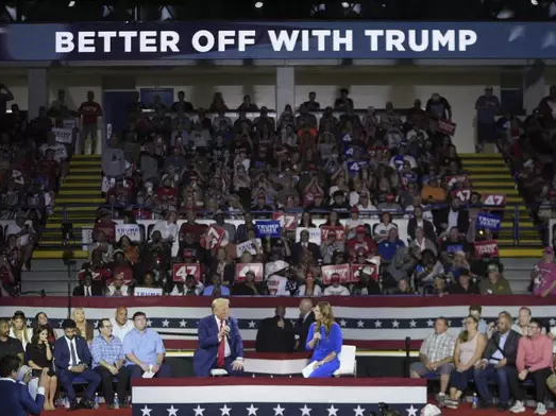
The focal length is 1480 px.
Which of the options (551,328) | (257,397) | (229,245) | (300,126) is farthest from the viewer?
(300,126)

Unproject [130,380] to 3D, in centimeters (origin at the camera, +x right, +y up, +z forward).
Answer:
(-216, -253, 2170)

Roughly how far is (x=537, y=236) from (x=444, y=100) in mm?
5030

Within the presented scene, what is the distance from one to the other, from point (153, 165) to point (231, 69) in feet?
17.4

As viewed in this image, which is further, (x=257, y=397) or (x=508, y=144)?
(x=508, y=144)

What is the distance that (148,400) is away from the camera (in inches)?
723

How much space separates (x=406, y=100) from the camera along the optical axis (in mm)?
36756

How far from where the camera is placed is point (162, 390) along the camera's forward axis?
60.2ft

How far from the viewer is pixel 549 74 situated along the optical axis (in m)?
37.1

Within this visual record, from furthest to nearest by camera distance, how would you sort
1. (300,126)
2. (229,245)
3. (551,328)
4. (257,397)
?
(300,126) > (229,245) > (551,328) > (257,397)

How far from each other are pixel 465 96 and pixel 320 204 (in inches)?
359

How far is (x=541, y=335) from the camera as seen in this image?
2154cm

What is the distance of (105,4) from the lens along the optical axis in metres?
32.9

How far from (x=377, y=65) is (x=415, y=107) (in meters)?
1.35

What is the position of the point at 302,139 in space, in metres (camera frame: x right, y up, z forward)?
(0.52, 1.47, 31.80)

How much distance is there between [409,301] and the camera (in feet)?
77.9

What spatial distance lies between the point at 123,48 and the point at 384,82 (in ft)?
25.9

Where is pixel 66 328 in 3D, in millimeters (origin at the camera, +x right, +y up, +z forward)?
(-3070, -1751, 21498)

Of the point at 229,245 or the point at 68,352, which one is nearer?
the point at 68,352

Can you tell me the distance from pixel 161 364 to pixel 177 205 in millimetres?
7986

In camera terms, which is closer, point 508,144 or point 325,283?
point 325,283

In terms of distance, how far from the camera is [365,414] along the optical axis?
60.3ft

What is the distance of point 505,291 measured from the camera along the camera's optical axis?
2473 cm
